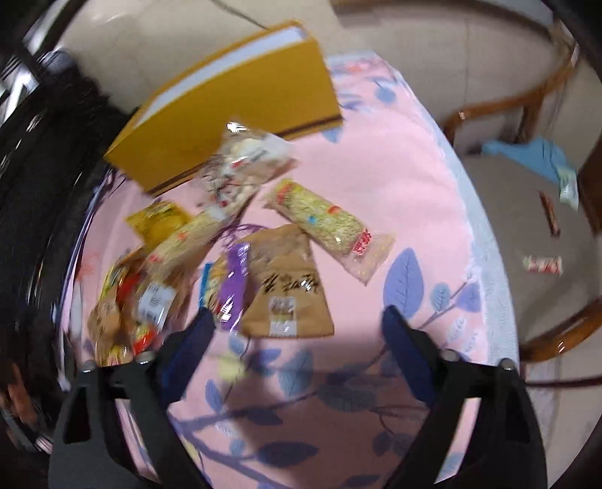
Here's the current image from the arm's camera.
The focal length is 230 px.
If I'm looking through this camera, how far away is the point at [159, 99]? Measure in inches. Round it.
14 inches
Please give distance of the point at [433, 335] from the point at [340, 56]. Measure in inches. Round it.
21 inches
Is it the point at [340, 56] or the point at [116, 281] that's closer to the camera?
The point at [116, 281]
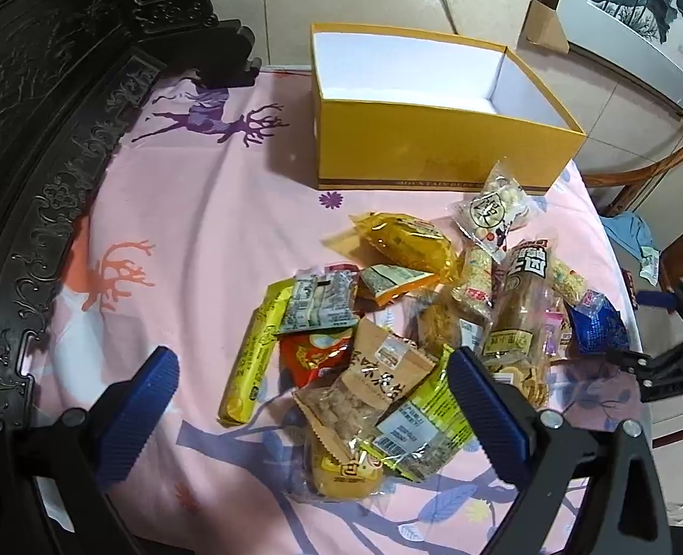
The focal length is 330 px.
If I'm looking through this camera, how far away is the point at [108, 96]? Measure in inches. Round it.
12 inches
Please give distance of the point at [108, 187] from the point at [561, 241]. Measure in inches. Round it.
23 inches
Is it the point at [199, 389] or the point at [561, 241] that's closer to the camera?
The point at [199, 389]
